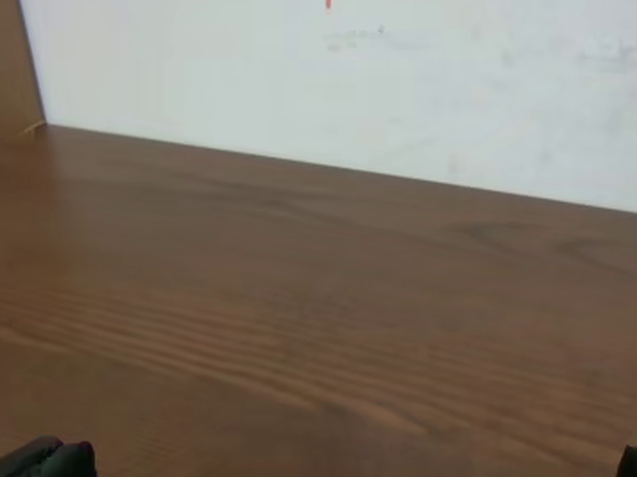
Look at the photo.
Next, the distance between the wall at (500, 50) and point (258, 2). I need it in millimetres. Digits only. 241
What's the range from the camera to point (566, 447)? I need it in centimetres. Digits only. 30.4
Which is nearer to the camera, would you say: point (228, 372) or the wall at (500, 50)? point (228, 372)
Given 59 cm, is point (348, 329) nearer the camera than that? Yes
